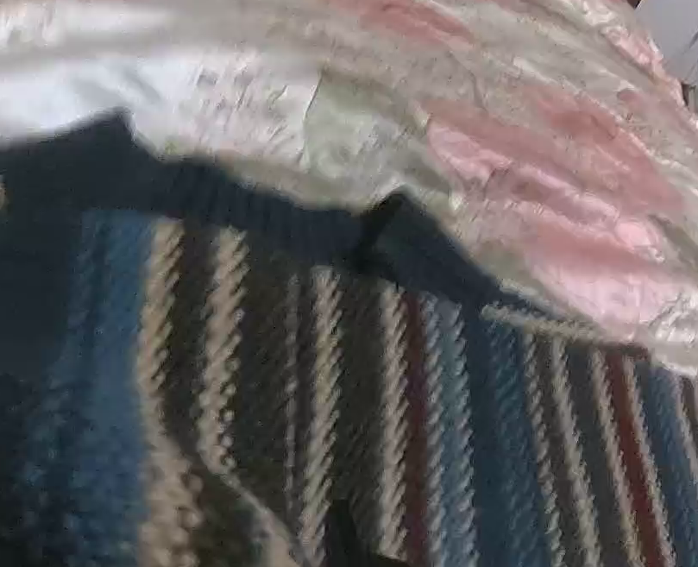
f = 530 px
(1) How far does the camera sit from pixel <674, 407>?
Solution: 0.234 m
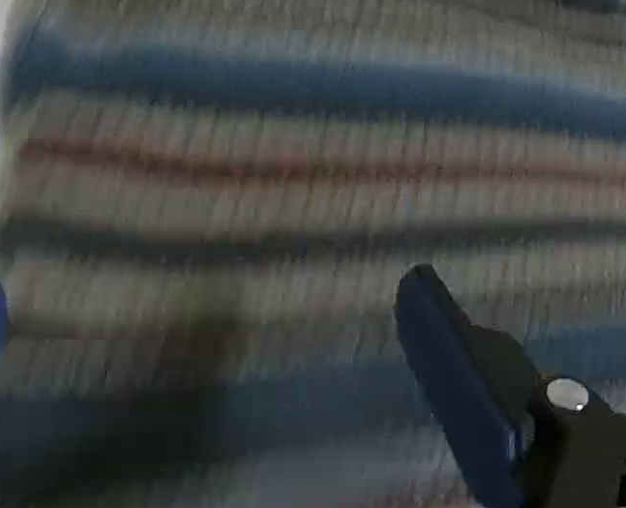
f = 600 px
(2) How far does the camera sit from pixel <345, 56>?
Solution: 0.197 m
